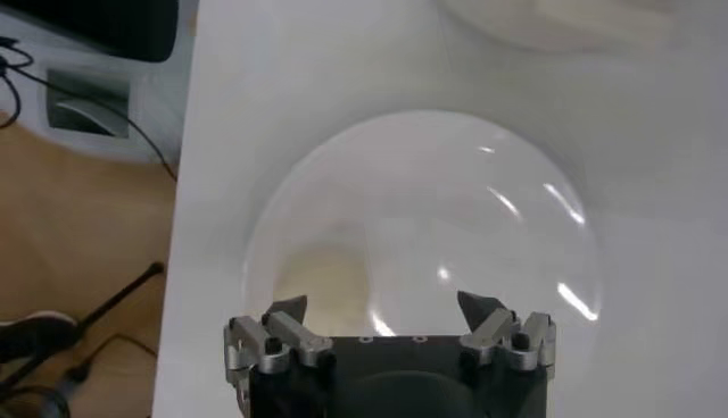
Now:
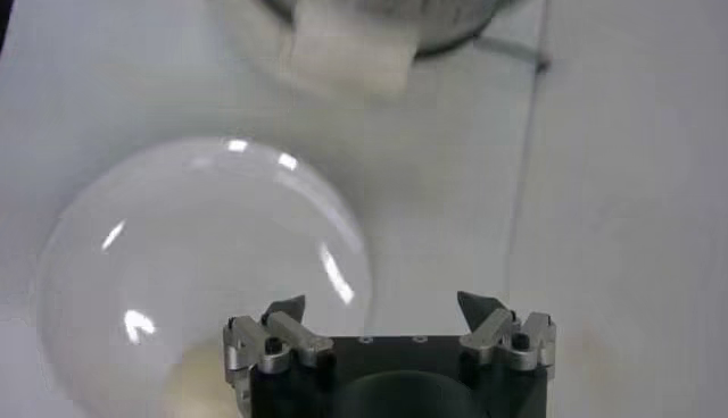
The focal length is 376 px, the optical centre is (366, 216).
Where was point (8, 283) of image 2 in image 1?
[216, 283]
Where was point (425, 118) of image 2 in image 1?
[676, 64]
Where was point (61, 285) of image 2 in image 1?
[263, 287]
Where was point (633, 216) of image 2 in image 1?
out of view
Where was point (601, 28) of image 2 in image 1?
out of view
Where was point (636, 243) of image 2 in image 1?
out of view
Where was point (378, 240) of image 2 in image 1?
[606, 232]
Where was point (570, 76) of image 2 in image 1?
out of view
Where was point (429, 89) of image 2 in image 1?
[683, 21]
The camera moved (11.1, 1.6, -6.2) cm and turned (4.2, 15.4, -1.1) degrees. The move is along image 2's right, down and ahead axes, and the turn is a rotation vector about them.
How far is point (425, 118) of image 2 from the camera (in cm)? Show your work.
Same point in image 1: (676, 64)
Lens distortion: small
With the camera's turn undone = (676, 64) rotated by (-4.2, -15.4, 1.1) degrees = (531, 120)
Shift in x = 531 − 425 = 106 px
Pixels from centre = 531 − 366 = 165 px
Depth = (focal length × move right − pixels from centre × move ahead) ÷ shift = (376 × 11.1 − 165 × (-6.2)) ÷ 106 = (4173.6 − (-1023)) ÷ 106 = 5196.6 ÷ 106 = 49.0 cm
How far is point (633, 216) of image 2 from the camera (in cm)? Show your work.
Same point in image 1: out of view, so can't triangulate
Depth by eye ≈ 38.4 cm
